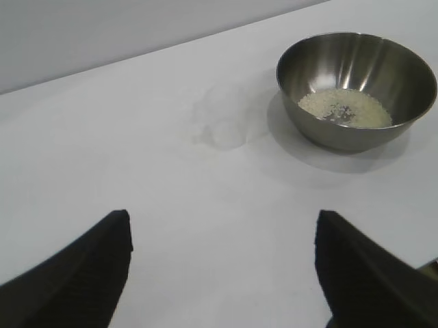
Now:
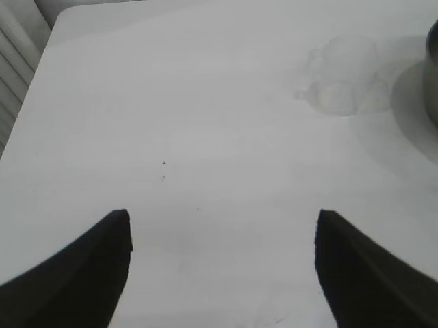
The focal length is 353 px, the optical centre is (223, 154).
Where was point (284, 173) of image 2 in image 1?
[202, 211]
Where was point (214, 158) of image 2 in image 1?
[138, 218]
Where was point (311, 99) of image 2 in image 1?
[206, 141]
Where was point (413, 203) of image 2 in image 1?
[307, 203]
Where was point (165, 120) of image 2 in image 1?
[81, 197]
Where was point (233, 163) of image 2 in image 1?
[156, 217]
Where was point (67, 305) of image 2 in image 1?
on the gripper
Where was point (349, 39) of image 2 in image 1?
[222, 83]
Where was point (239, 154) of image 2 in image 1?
[159, 207]
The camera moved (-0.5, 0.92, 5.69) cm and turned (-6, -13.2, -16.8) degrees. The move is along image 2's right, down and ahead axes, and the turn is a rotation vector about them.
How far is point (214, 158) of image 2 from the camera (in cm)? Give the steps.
Match in image 1: (138, 218)
Lens distortion: small
Without the rotation = (138, 218) rotated by (6, 13.2, 16.8) degrees = (211, 165)
Shift in y = 165 − 158 = 7 px, too small to triangulate
Estimated depth ≈ 41.7 cm
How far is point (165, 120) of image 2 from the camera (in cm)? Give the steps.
Match in image 1: (81, 197)
Lens distortion: small
Without the rotation = (81, 197) rotated by (6, 13.2, 16.8) degrees = (167, 130)
Shift in y = 130 − 120 = 10 px
Pixels from centre = 130 − 154 = -24 px
Depth = (focal length × move down − pixels from centre × move ahead) / shift = (353 × 0.92 − (-24) × 5.69) / 10 = (324.76 − (-136.56)) / 10 = 461.32 / 10 = 46.1 cm
